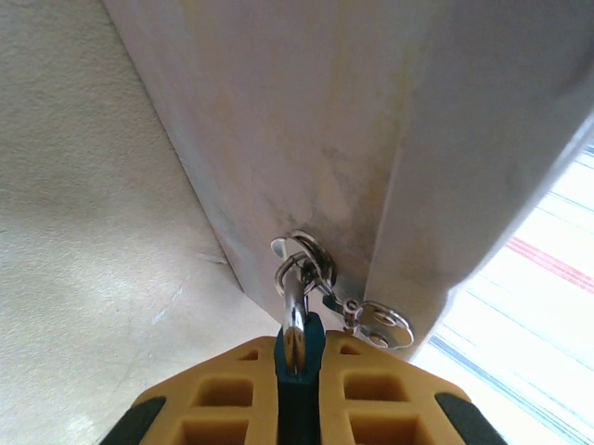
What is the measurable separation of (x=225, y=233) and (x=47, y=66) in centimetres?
8.0

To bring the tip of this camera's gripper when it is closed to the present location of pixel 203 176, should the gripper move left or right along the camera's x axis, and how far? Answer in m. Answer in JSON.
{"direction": "left", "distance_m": 0.029}

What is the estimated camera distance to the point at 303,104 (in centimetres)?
6.3

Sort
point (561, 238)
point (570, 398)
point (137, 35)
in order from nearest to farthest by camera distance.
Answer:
point (137, 35) → point (570, 398) → point (561, 238)

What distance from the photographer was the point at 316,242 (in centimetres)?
9.5

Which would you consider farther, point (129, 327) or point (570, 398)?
point (570, 398)

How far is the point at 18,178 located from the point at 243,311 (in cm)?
15.2

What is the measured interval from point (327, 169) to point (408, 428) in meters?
0.048

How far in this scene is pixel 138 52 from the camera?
0.080 metres

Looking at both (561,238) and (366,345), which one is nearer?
(366,345)

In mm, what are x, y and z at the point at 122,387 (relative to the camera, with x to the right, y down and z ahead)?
(-74, 73, 156)

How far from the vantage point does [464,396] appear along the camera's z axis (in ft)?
0.203

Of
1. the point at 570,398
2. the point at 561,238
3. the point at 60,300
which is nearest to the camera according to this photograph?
the point at 60,300

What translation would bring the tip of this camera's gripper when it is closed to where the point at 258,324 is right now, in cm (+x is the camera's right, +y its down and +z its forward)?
(-2.4, 3.6, 14.9)

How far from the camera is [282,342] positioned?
83mm

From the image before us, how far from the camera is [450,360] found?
0.629 metres

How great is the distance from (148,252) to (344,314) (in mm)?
69

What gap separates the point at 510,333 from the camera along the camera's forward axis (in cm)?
61.5

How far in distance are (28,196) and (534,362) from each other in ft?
2.392

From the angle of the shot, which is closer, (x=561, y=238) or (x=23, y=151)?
(x=23, y=151)

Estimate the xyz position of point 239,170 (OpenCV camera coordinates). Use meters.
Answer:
(-0.014, -0.013, 0.097)

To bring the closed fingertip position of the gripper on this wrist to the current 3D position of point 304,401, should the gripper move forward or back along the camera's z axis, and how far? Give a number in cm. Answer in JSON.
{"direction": "back", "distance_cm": 2.3}

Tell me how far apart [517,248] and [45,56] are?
2.426 ft

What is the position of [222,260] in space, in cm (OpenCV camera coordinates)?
(-3.2, 1.8, 16.4)

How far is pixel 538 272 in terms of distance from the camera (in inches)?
24.72

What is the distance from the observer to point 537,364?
59.1 cm

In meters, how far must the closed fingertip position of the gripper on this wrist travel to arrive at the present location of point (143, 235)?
0.062
